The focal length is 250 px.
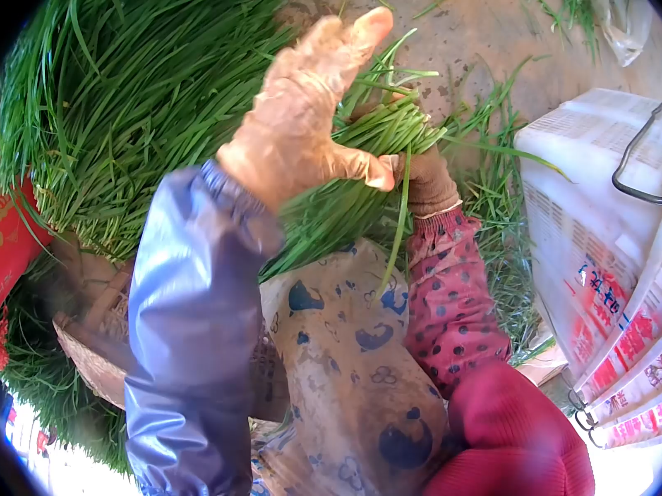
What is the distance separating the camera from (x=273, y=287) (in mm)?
321

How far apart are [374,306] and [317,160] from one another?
25.6 centimetres

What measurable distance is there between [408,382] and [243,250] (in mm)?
188

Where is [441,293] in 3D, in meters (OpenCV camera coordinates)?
(0.129, 0.054, 0.275)

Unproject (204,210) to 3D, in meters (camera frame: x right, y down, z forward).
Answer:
(-0.067, -0.020, 0.121)

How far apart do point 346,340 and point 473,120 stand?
39.8 centimetres

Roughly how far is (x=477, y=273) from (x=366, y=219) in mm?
152

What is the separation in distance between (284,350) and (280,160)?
178 millimetres

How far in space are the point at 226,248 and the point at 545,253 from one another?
59.3cm

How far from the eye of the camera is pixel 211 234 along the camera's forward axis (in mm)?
122

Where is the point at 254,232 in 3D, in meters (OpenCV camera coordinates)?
(-0.046, -0.009, 0.149)

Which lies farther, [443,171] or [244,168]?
[443,171]

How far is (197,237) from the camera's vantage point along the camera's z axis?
12.1cm

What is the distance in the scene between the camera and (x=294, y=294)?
0.276 m

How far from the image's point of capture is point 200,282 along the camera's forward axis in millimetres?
128

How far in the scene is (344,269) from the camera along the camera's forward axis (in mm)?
353

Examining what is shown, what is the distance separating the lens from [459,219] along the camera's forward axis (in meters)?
0.268

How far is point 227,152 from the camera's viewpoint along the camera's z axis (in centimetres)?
14.5

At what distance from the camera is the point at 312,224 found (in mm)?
312
